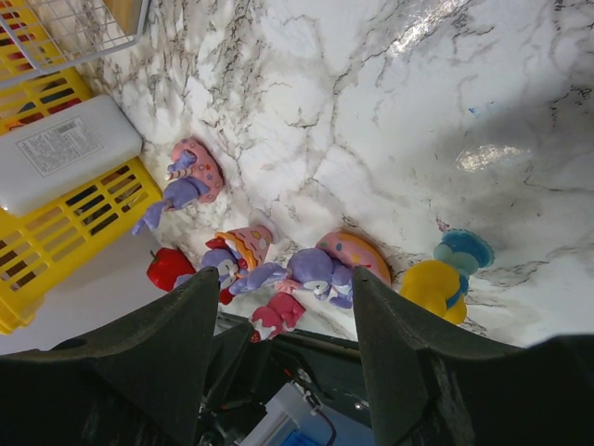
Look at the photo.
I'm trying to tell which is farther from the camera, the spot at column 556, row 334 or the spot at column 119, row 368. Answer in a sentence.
The spot at column 556, row 334, it's more distant.

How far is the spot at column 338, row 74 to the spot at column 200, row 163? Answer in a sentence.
It comes to 18.3 centimeters.

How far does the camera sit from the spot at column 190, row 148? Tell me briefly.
32.7 centimeters or so.

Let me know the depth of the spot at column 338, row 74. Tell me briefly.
Estimated at 17.9 centimeters.

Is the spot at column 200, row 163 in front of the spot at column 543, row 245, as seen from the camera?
nope

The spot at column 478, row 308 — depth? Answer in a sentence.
It's about 20.5 centimeters away.

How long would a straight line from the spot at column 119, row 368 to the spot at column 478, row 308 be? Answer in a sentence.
The distance is about 19.5 centimeters.

